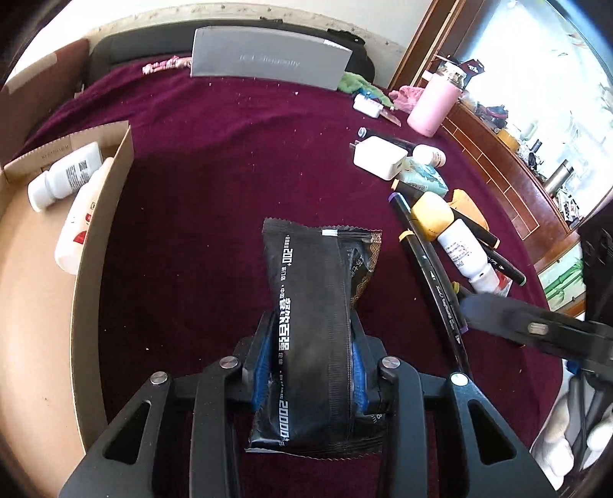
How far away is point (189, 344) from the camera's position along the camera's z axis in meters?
0.106

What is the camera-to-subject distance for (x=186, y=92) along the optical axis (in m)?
0.244

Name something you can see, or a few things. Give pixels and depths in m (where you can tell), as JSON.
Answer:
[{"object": "white charger", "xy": [379, 157], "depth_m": 0.219}, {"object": "black snack packet", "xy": [314, 299], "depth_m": 0.095}, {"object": "wooden cabinet", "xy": [510, 184]}, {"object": "pink flask", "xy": [433, 104], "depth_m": 0.336}, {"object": "grey box", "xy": [268, 61], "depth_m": 0.296}, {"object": "cardboard box", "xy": [104, 230]}]

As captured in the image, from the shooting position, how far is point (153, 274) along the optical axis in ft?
0.389

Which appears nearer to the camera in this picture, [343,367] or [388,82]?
[343,367]

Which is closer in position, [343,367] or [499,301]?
[343,367]

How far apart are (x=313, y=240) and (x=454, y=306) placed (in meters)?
0.123

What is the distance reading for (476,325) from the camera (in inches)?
5.38

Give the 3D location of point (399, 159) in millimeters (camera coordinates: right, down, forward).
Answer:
(97, -105, 219)

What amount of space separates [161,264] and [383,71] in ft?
6.089

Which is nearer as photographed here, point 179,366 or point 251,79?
point 179,366

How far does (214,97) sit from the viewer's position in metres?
0.251

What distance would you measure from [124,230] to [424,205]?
244 mm

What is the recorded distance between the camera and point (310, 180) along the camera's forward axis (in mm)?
202

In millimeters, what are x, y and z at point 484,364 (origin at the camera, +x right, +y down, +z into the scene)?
(158, 94, 150)

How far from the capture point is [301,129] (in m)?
0.251

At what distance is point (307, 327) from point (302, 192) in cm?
13.0

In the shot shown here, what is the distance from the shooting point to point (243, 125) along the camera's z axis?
22.3cm
